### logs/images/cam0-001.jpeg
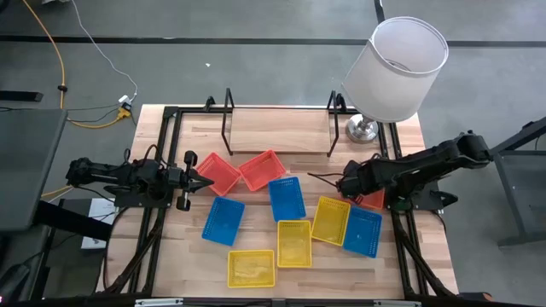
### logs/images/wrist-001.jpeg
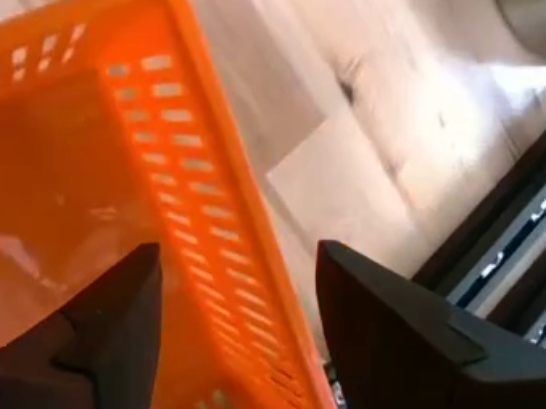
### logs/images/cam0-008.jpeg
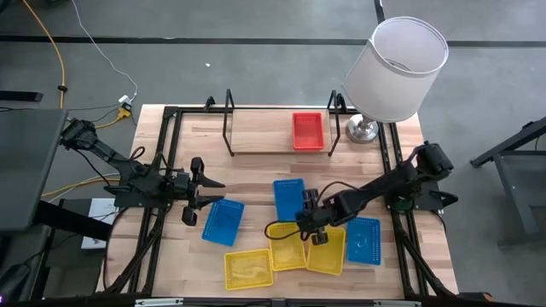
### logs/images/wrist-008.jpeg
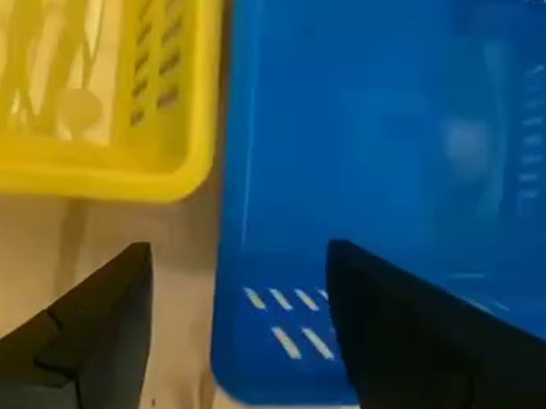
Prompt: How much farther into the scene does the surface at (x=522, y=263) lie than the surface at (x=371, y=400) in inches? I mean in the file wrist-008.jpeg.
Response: Roughly 3 inches

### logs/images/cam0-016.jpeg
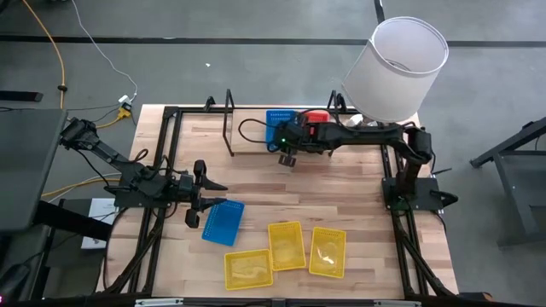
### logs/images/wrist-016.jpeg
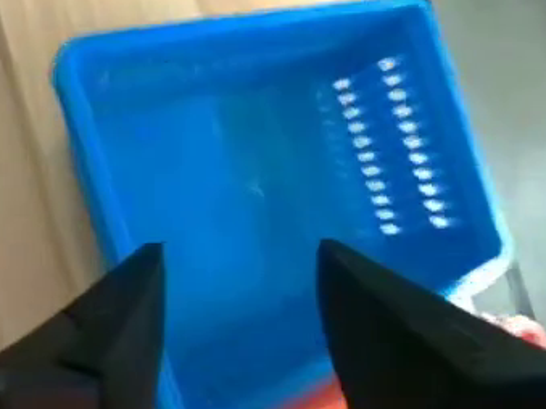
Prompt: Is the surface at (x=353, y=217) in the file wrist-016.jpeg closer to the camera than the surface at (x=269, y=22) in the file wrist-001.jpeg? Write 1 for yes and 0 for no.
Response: 0

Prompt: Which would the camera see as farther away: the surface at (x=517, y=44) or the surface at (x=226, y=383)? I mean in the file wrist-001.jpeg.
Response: The surface at (x=517, y=44)

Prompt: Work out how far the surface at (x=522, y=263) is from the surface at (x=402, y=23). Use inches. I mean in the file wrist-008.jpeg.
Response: Roughly 3 inches

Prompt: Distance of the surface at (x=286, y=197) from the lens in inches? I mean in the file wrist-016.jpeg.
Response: Roughly 11 inches

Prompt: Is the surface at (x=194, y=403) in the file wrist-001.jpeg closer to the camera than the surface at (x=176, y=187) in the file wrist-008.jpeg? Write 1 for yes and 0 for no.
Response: 0

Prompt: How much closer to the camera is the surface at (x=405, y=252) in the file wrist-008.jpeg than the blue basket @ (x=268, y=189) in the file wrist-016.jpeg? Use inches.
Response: 4 inches

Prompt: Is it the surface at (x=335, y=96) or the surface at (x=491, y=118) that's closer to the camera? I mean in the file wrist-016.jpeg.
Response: The surface at (x=335, y=96)

